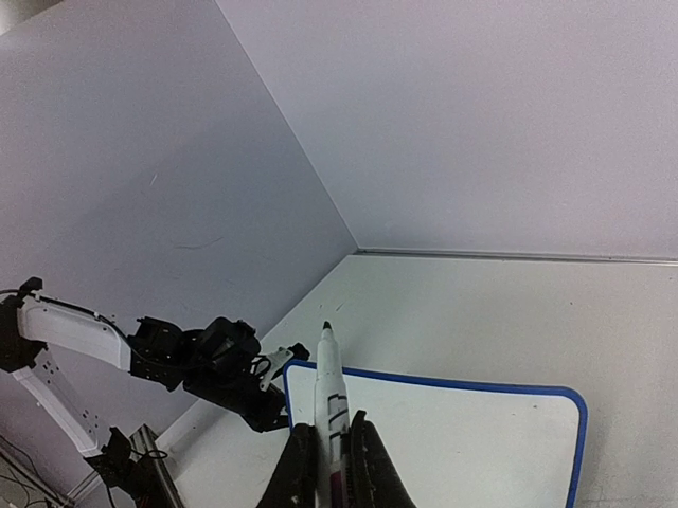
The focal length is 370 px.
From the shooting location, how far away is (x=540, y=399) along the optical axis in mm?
203

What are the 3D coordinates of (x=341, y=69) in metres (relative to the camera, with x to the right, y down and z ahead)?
(0.022, -0.381, 0.678)

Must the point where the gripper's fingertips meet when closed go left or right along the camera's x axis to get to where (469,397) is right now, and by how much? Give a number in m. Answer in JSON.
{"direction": "right", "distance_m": 0.097}

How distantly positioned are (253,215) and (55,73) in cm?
59.1

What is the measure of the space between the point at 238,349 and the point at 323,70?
0.590m

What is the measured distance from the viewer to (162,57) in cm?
71.1

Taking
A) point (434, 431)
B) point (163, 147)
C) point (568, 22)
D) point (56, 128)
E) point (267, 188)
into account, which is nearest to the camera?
point (434, 431)

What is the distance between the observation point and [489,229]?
2.229ft

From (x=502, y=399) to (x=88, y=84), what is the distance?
35.14 inches

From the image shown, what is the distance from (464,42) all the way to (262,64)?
54.1 centimetres

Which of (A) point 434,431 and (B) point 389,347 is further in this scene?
(B) point 389,347

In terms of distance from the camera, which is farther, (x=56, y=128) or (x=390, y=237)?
(x=390, y=237)

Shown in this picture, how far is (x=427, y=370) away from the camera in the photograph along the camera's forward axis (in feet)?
1.730

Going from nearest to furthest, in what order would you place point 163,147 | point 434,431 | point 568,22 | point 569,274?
1. point 434,431
2. point 568,22
3. point 569,274
4. point 163,147

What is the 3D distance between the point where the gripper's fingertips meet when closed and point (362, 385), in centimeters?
21.4

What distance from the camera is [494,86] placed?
48.7 centimetres

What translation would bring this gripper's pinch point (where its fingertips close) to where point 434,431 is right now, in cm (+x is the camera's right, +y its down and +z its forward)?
(7.9, 8.5, 16.1)

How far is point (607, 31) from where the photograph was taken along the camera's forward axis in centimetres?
31.1

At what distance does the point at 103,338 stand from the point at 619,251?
0.796m

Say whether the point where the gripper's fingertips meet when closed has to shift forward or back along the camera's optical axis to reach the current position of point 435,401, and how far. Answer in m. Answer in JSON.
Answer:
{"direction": "forward", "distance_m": 0.160}

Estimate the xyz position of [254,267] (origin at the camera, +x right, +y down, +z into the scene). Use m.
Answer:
(-0.187, 0.027, 0.887)

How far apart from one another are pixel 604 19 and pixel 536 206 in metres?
0.341

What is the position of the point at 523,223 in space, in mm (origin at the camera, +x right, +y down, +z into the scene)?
(357, -60, 610)

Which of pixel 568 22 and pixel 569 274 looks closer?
pixel 568 22

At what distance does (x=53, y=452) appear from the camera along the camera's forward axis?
0.574 metres

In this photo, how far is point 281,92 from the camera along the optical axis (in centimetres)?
85.2

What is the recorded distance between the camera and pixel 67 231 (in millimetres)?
619
